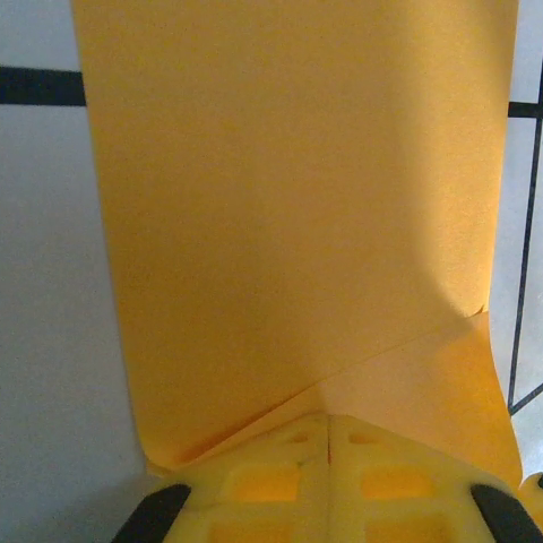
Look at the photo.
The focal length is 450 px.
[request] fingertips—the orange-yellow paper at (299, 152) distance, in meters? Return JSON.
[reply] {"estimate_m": 0.058}
